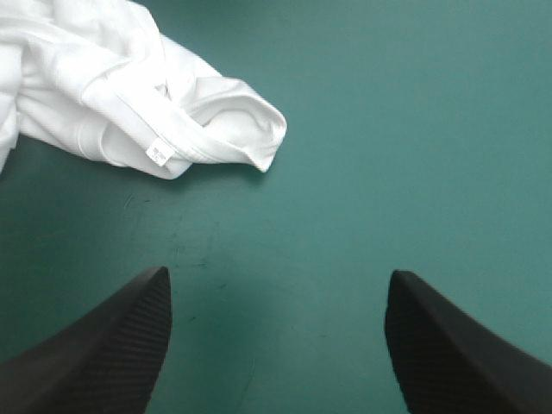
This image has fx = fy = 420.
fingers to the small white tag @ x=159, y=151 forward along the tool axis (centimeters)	20
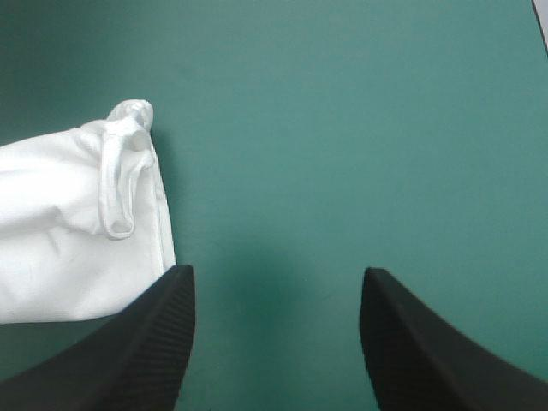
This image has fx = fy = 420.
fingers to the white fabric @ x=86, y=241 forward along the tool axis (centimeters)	14
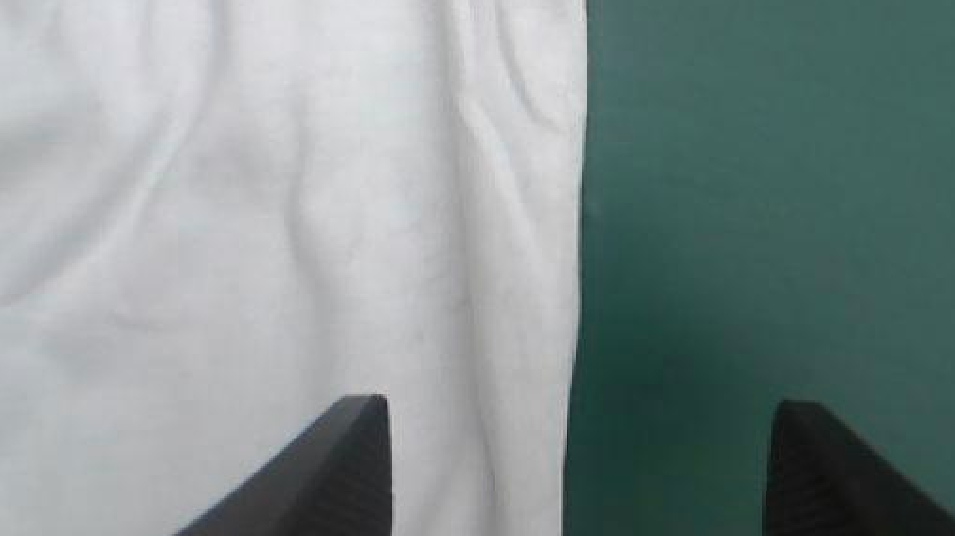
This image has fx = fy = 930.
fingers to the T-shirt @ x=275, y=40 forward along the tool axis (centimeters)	10
